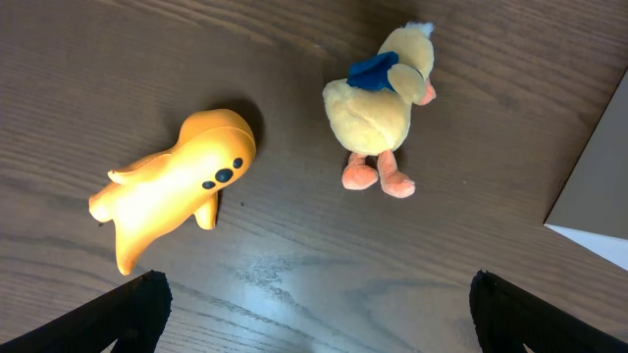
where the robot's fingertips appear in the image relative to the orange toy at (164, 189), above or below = Below.
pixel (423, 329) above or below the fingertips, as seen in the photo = Below.
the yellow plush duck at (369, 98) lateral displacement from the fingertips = Right: 41 mm.
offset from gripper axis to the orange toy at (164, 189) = Left: 114 mm; down: 42 mm.
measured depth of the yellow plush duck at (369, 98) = 244 mm.
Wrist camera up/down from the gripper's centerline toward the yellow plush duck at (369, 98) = Up.
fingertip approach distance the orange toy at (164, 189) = 140 mm.
